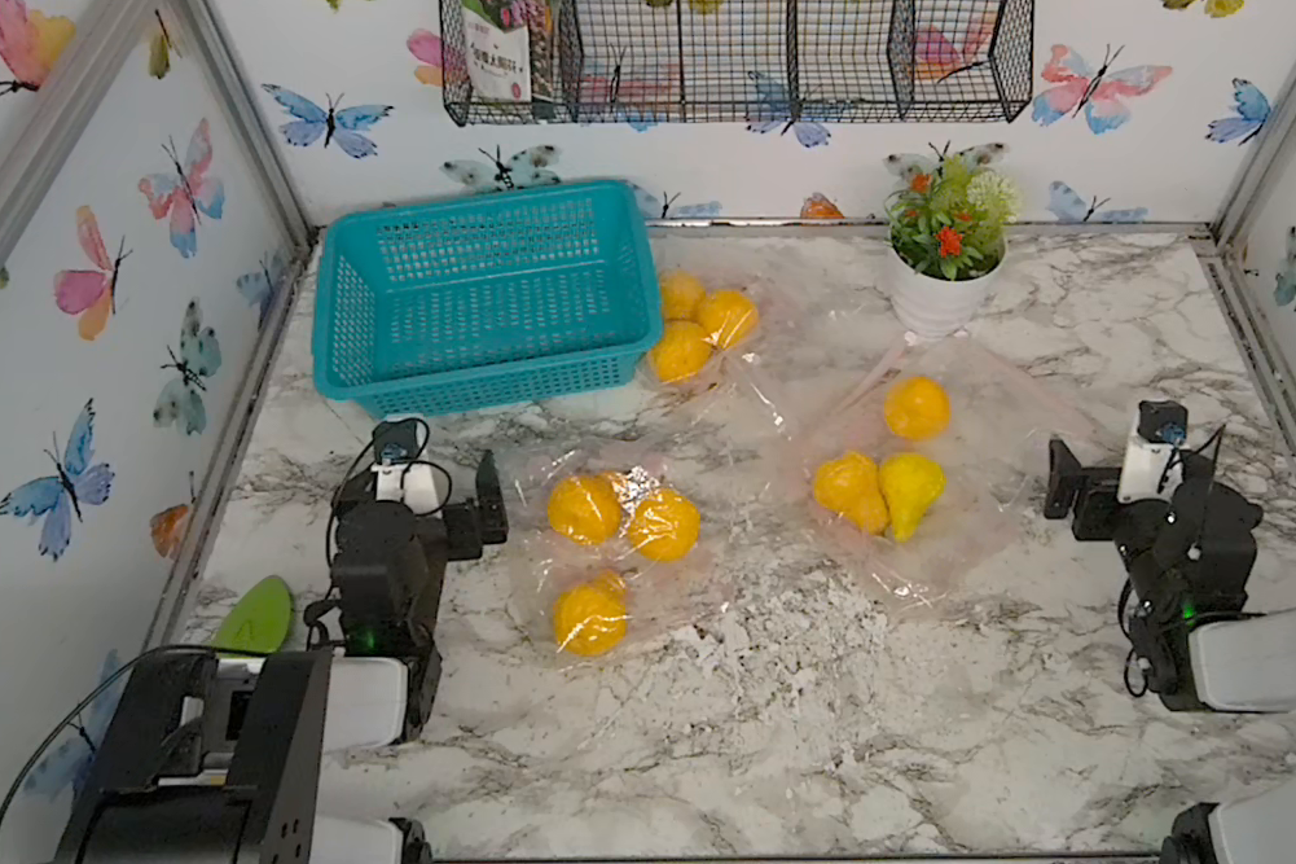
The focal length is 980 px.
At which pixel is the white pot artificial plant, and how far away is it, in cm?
(949, 238), 101.4 cm
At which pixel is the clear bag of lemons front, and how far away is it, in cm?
(611, 544), 90.4 cm
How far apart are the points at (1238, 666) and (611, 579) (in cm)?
51.2
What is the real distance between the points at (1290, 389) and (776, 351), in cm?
60.5
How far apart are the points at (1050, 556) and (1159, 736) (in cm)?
17.8
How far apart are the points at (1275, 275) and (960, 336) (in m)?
0.41
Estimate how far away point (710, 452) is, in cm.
103.3
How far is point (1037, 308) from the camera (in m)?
1.16
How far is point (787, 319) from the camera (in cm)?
114.3
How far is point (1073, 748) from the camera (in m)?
0.84
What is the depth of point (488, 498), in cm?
84.1
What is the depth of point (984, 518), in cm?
95.0
